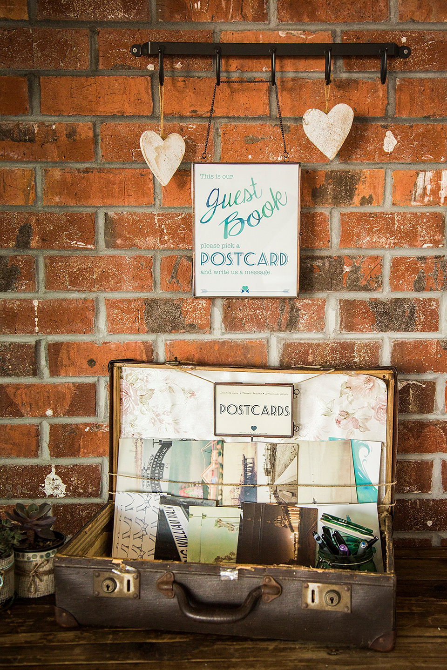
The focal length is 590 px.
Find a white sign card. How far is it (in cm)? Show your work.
Position in the image: (247, 228)
Opposite edges: (247, 164), (247, 297)
Size in pixels = 297 - 164 = 133 px
True size: about 25.0 cm
Distance = focal length * true size / size in pixels = 590 * 25.0 / 133 = 110.9 cm
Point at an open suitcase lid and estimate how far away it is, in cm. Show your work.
Position in the image: (311, 406)
Opposite edges: (111, 398), (396, 415)
Size in pixels = sqrt((396 - 111)^2 + (415 - 398)^2) = 286 px
True size: about 54.0 cm
Distance = focal length * true size / size in pixels = 590 * 54.0 / 286 = 111.4 cm
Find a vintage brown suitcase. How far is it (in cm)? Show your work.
Position in the image: (242, 583)
Opposite edges: (57, 581), (389, 543)
Size in pixels = sqrt((389 - 57)^2 + (581 - 543)^2) = 334 px
True size: about 52.6 cm
Distance = focal length * true size / size in pixels = 590 * 52.6 / 334 = 92.9 cm
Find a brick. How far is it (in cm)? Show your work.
Position in the image: (130, 36)
Opposite edges: (98, 47), (212, 59)
Size in pixels = sqrt((212 - 98)^2 + (59 - 47)^2) = 115 px
True size: about 21.5 cm
Distance = focal length * true size / size in pixels = 590 * 21.5 / 115 = 110.3 cm
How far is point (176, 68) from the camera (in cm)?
110.2
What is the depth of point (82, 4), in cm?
109.0
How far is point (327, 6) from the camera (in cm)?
109.3
